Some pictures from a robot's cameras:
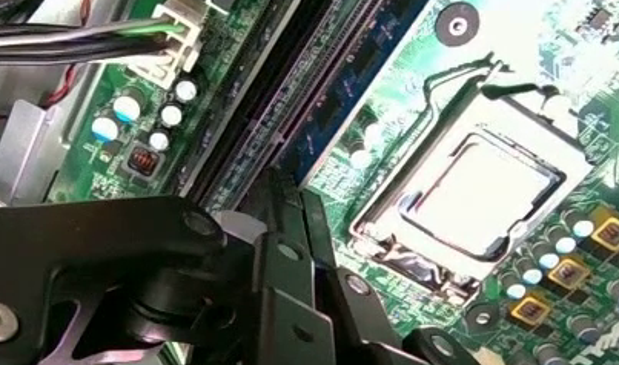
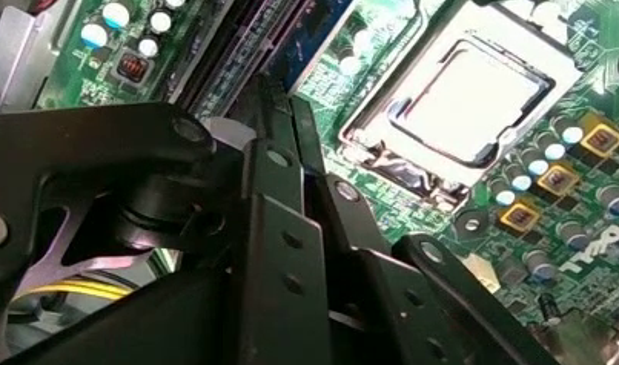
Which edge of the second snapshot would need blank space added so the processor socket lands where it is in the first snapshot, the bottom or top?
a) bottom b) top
b)
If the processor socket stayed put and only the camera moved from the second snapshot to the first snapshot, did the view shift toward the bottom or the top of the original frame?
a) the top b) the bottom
a)
